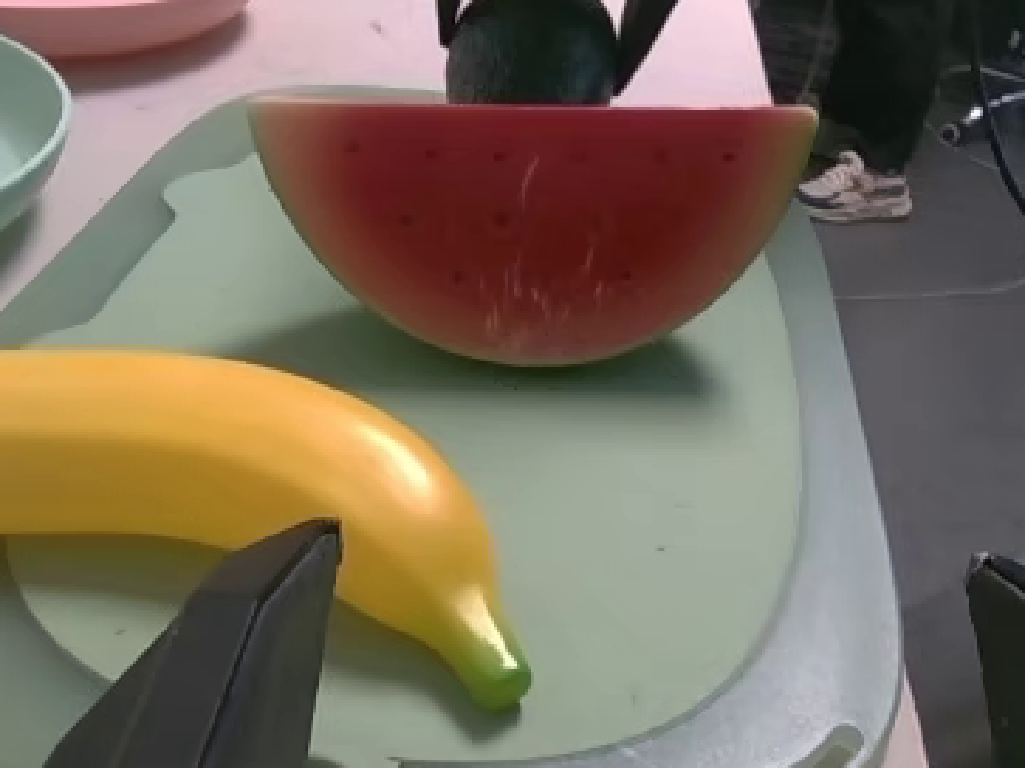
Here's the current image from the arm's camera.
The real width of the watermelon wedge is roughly 5.6 centimetres.
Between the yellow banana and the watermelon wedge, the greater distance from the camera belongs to the watermelon wedge.
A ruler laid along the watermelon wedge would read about 10.7 centimetres.
